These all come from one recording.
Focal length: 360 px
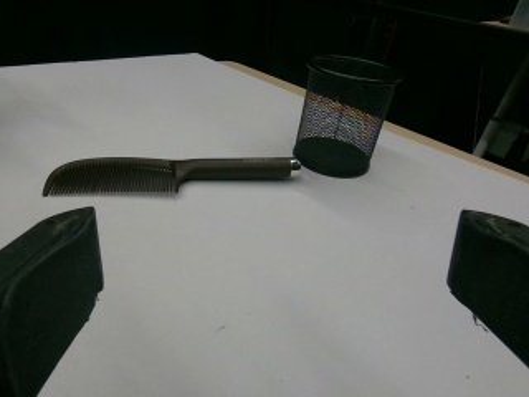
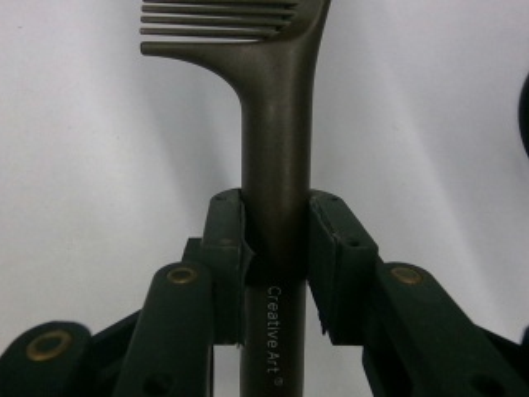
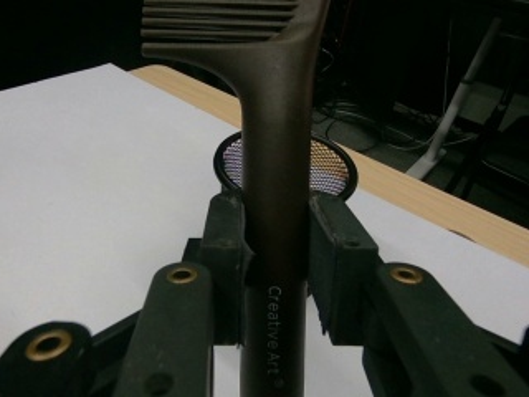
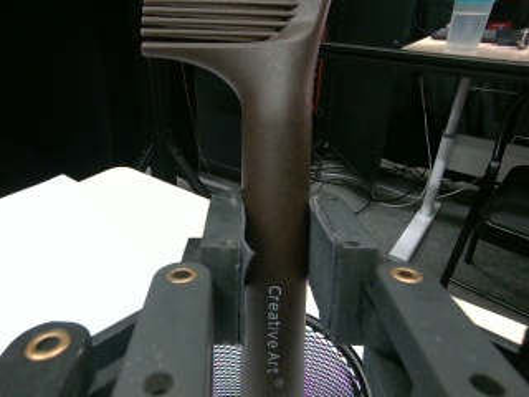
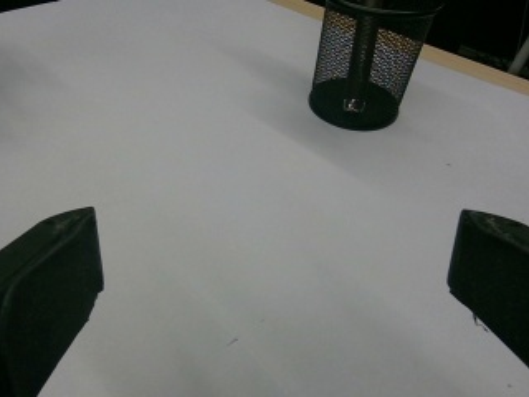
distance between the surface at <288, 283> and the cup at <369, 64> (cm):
17.7
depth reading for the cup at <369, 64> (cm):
27.4
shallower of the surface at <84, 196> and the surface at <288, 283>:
surface at <288, 283>
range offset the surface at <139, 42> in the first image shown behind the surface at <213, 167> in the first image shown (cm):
94.8
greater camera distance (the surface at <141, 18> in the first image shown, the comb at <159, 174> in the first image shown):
surface at <141, 18> in the first image shown
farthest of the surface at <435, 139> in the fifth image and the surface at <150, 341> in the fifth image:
surface at <435, 139> in the fifth image
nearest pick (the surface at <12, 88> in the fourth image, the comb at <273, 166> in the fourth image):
comb at <273, 166> in the fourth image
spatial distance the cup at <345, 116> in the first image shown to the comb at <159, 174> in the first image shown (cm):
17.3
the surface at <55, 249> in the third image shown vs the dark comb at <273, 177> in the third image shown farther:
surface at <55, 249> in the third image shown
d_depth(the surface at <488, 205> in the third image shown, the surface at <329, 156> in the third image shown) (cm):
117.6
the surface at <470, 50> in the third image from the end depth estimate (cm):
147.4
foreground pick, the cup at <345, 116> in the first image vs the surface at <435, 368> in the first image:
surface at <435, 368> in the first image
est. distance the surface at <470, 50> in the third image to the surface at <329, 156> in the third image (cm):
155.7
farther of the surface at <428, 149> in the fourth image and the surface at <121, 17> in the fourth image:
surface at <428, 149> in the fourth image
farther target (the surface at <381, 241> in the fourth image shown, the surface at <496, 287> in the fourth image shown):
surface at <381, 241> in the fourth image shown
